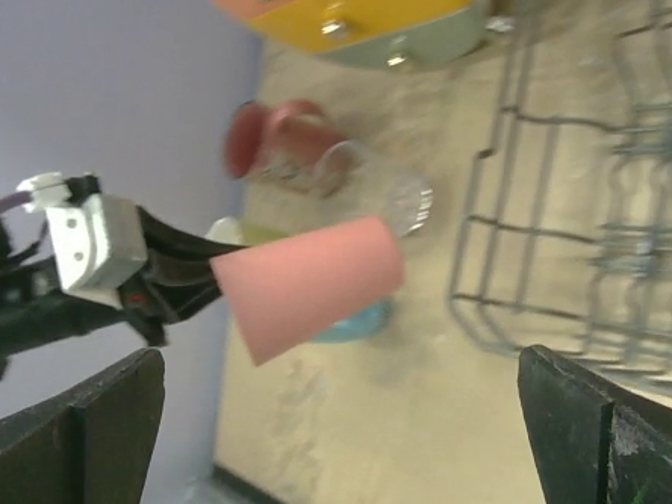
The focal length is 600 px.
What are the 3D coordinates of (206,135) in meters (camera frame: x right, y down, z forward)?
(-0.192, -0.171, 0.896)

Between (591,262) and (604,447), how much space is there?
0.38 m

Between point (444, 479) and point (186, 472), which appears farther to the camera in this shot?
point (186, 472)

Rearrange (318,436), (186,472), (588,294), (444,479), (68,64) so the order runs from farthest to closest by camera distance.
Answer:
(186,472), (68,64), (318,436), (444,479), (588,294)

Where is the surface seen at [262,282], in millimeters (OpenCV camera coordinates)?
(-50, 21, 403)

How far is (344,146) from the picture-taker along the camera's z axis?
697 millimetres

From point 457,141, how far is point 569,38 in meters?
0.13

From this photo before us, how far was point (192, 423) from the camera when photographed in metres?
0.88

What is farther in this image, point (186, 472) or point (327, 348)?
point (186, 472)

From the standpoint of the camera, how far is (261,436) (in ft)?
2.52

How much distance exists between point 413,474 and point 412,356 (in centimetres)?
11.3

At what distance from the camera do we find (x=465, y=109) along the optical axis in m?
0.57

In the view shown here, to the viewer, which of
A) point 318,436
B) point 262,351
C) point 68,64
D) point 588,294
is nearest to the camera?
point 262,351

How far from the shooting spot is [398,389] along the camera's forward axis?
0.58m

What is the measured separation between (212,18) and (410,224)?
50.8 centimetres

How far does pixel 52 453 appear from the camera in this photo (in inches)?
3.60

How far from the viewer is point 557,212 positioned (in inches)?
18.77

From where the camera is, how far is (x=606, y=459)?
0.10 meters

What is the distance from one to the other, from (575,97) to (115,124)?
597mm

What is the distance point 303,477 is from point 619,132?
49.8cm

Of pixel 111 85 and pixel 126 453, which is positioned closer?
pixel 126 453

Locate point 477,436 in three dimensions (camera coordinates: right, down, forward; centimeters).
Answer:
(12.3, 16.0, 50.3)

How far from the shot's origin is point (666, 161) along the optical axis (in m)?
0.41
